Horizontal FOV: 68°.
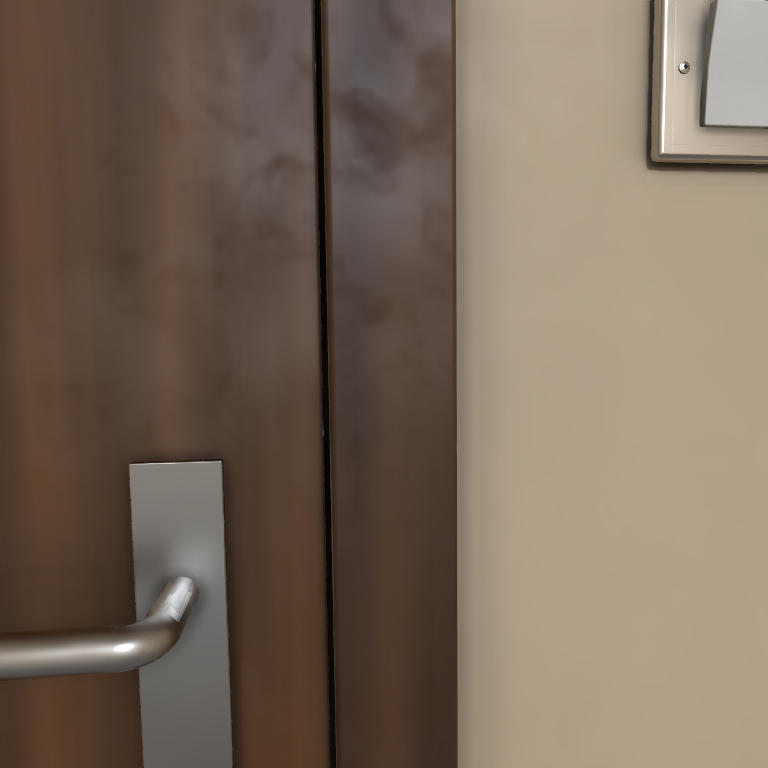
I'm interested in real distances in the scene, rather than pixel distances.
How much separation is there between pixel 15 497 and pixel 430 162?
23.1 centimetres

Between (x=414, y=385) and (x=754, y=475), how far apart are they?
20.4 cm

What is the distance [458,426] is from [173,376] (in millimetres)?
139

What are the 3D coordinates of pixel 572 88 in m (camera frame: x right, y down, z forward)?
(0.094, -0.147, 0.283)

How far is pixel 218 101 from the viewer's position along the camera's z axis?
244 mm

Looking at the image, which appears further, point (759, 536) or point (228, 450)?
point (759, 536)

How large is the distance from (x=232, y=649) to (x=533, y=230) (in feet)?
0.816

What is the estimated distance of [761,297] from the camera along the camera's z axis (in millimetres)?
302

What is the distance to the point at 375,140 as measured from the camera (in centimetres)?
24.0

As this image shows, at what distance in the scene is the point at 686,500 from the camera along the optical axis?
30.7cm

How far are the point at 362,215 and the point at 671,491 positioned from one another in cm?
21.8

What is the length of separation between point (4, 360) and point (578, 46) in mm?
305

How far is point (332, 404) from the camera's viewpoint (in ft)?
0.812

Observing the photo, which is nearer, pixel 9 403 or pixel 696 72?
pixel 9 403

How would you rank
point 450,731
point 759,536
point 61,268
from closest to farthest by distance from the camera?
1. point 61,268
2. point 450,731
3. point 759,536

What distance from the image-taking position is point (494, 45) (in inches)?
10.91

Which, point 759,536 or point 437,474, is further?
point 759,536

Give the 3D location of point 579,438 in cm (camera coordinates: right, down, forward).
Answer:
(10.2, 2.9, 29.7)

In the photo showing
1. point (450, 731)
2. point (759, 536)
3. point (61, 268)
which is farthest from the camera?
point (759, 536)

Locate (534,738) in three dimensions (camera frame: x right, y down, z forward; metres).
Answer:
(0.081, 0.192, 0.308)

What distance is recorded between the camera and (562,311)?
29.1 cm

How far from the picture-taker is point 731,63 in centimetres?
27.5

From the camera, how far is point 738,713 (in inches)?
12.60
